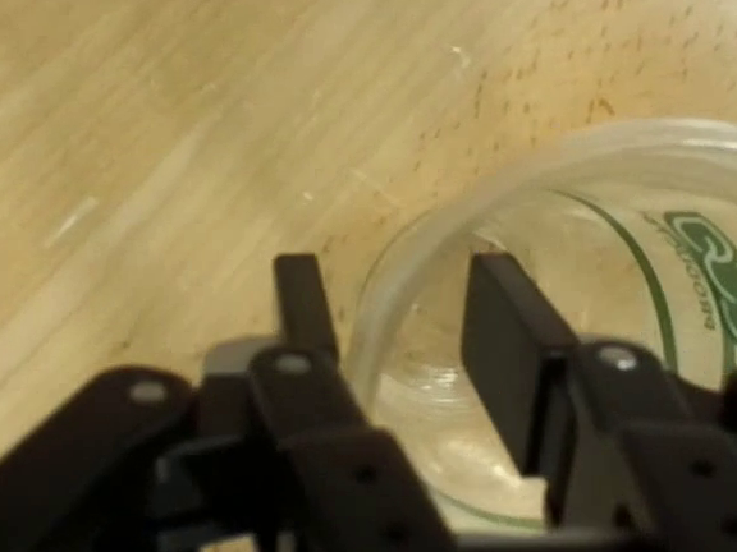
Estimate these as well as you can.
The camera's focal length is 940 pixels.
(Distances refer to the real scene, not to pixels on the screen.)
The distance of the point at (472, 136) from the point at (18, 234) is about 120 mm.
By my estimate, the point at (625, 368) is 125 mm from the camera.
The range from the camera to the point at (8, 101) is 230 mm.
The depth of the point at (325, 258) is 245 mm.
In this image, the depth of the point at (555, 239) is roughly 250 mm.
Seen from the camera, the point at (18, 234) lies at a depth of 234 mm.
The distance between the camera and the point at (472, 136) comes out to 248 mm.
